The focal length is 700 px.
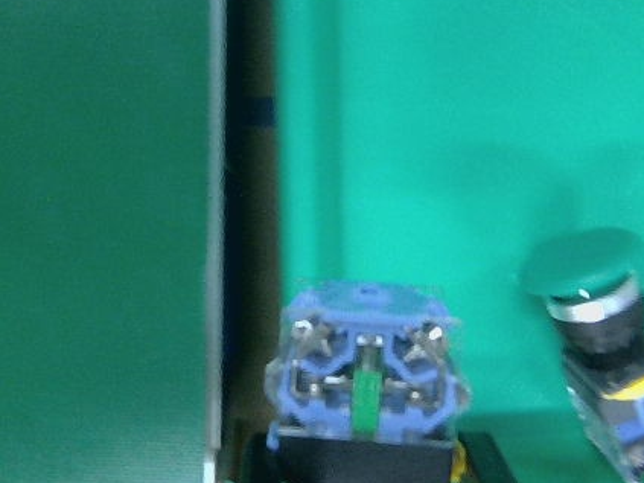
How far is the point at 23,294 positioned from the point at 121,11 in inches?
2.80

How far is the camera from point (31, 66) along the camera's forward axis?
0.16 meters

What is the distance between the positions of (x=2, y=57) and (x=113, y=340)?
0.07 metres

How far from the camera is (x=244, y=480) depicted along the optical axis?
0.14 meters

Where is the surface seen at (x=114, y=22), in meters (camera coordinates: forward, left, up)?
(0.158, 0.047, 0.050)

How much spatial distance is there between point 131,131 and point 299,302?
5.7cm

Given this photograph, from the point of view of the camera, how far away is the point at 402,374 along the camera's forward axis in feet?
0.46

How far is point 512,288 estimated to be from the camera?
0.812 ft

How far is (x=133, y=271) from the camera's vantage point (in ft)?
0.56

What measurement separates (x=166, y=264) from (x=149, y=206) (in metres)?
0.01

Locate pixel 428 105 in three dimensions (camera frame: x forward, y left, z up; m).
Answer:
(0.233, -0.035, 0.045)

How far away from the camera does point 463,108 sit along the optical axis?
23.3cm

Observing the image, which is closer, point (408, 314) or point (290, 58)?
point (408, 314)

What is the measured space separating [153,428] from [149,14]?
0.10 meters

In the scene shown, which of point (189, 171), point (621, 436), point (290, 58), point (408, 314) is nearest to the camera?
point (408, 314)

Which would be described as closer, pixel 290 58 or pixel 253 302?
pixel 290 58

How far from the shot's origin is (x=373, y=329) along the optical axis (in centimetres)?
14.1

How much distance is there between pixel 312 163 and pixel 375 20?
5.4cm

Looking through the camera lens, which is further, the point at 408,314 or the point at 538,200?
the point at 538,200

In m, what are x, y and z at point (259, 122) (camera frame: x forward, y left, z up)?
(0.228, 0.020, 0.039)

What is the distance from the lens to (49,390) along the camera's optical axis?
17.5 centimetres

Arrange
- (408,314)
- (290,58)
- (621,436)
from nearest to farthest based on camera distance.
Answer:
1. (408,314)
2. (290,58)
3. (621,436)

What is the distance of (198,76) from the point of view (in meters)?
0.16
